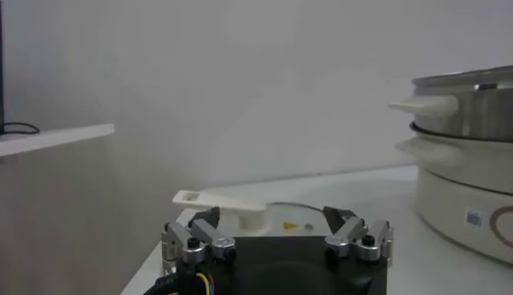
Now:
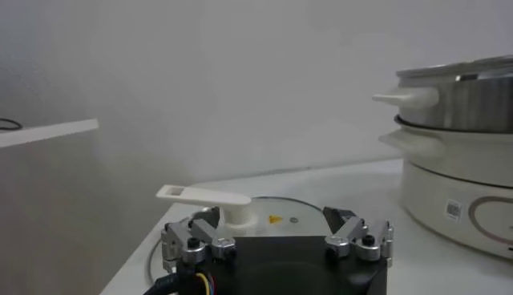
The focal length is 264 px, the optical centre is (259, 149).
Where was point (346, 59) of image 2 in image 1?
[358, 66]
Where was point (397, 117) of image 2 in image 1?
[413, 124]
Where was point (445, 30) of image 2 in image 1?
[458, 37]
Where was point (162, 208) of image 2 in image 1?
[172, 213]
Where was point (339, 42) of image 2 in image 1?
[351, 48]
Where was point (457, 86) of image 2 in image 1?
[476, 95]
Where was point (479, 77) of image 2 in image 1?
[499, 86]
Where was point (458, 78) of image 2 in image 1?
[476, 87]
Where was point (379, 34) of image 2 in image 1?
[391, 41]
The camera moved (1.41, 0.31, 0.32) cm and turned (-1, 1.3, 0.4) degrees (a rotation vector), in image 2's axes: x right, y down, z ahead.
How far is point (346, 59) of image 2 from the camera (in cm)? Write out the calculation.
In image 1: (358, 66)
Lens distortion: small
With the camera's turn undone = (358, 66) rotated by (1, -1.3, -0.4) degrees = (351, 61)
Disparity in x = 351 - 346 = 5 px, too small to triangulate
Depth by eye ≈ 63.7 cm
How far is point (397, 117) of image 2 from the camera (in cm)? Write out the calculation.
In image 1: (413, 124)
Lens distortion: small
With the camera's turn undone = (413, 124) rotated by (1, -1.3, -0.4) degrees = (405, 119)
Disparity in x = 405 - 397 = 8 px, too small to triangulate
Depth by eye ≈ 39.7 cm
